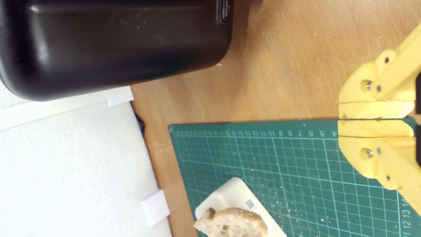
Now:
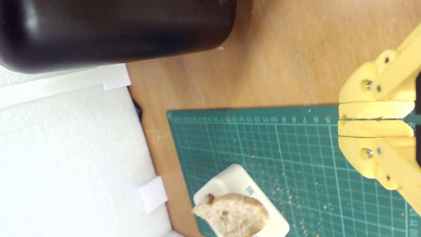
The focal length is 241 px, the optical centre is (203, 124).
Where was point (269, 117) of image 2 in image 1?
[266, 130]
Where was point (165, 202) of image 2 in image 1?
[167, 216]
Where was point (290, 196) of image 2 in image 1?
[289, 209]
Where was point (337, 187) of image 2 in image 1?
[334, 200]
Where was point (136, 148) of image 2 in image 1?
[139, 162]
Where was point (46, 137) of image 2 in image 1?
[51, 152]
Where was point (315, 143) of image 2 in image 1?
[311, 156]
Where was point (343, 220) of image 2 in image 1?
[340, 233]
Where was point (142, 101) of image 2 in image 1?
[144, 116]
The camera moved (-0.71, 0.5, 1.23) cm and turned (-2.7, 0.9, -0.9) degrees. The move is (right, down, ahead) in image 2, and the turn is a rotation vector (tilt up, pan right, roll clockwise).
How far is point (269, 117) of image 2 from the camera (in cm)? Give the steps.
In image 1: (266, 130)
Lens distortion: small
Corrected for the turn = (266, 130) rotated by (2.7, -0.9, 0.9) degrees = (262, 120)
Shift in x = 262 - 269 = -7 px, too small to triangulate
Depth ≈ 37.3 cm
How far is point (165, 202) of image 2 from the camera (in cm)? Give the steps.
In image 1: (167, 216)
Lens distortion: small
Corrected for the turn = (167, 216) rotated by (2.7, -0.9, 0.9) degrees = (162, 203)
Shift in x = 162 - 165 = -3 px, too small to triangulate
Depth ≈ 71.2 cm
